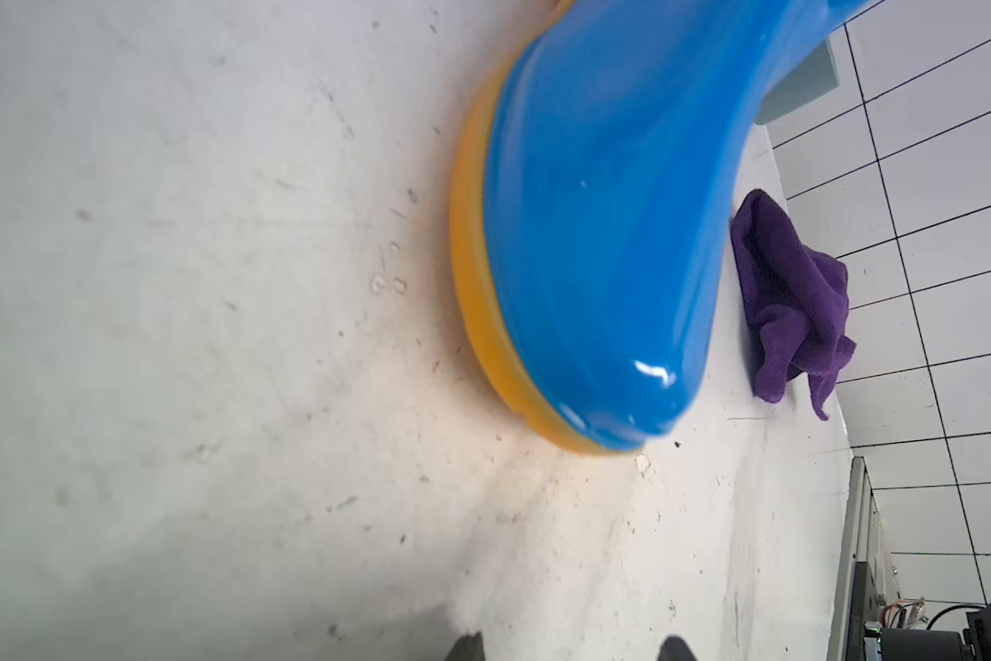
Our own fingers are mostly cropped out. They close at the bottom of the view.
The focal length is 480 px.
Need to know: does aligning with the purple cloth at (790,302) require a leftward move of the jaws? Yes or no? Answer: no
